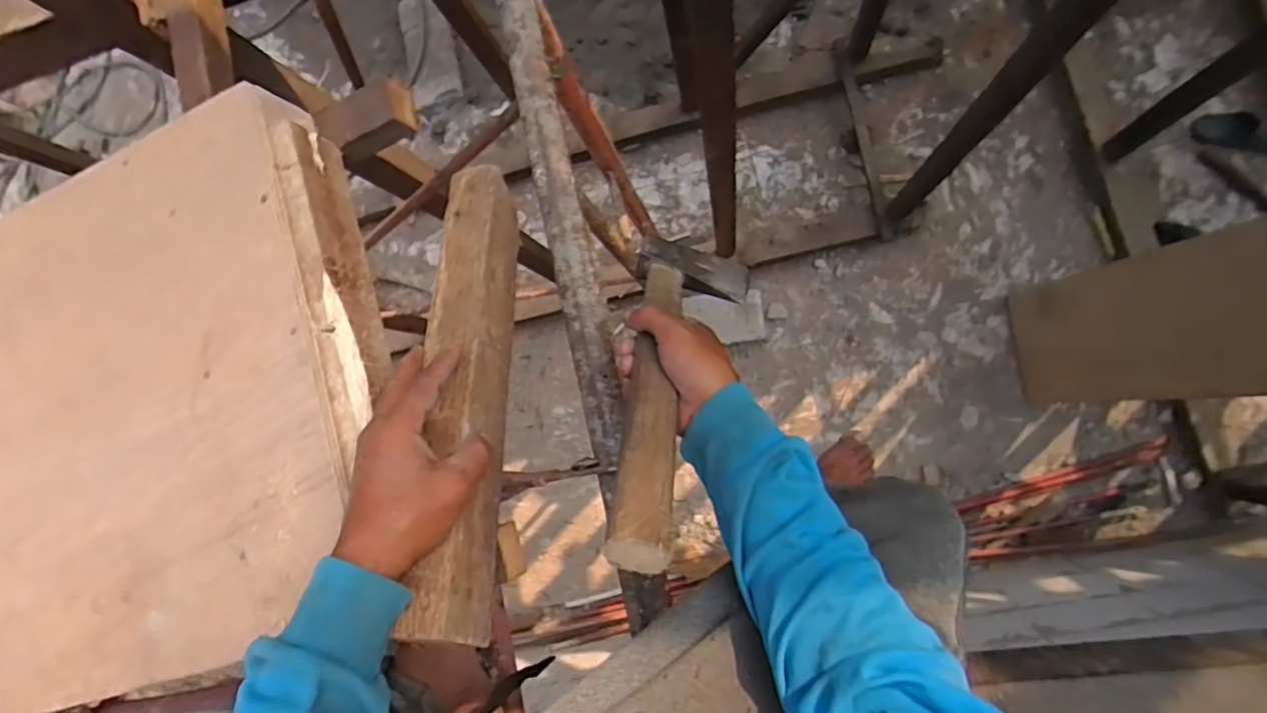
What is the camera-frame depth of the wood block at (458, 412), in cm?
48.2
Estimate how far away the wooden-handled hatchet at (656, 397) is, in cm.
47.7
